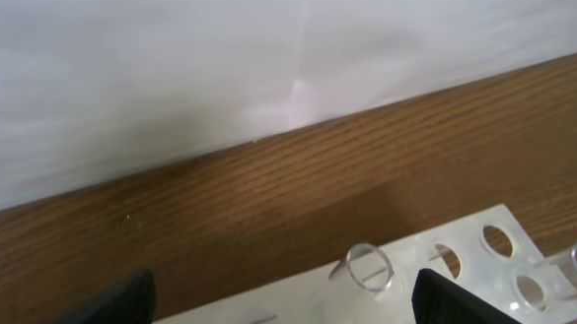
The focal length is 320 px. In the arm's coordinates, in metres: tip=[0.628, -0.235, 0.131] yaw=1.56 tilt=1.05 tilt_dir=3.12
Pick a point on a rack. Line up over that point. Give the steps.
Rack: pixel (401, 307)
Going straight down, the gripper lands at: (280, 319)
Error right in the image ≈ 0.055 m
Error up in the image ≈ 0.007 m
Image right, in the arm's axes = (cos(yaw), sin(yaw)) = (cos(1.56), sin(1.56)) = (0.011, 1.000)
Image up, in the arm's axes = (-sin(yaw), cos(yaw)) = (-1.000, 0.011)
Move = error right × image right + error up × image up = 0.055 × (0.011, 1.000) + 0.007 × (-1.000, 0.011) = (-0.006, 0.055) m
New position = tip + move = (0.628, -0.235) + (-0.006, 0.055) = (0.622, -0.180) m
Length of the move = √((-0.006)² + 0.055²) = 0.055 m
Lined up before moving (within 0.02 m)? 0.055 ≥ 0.02, so no
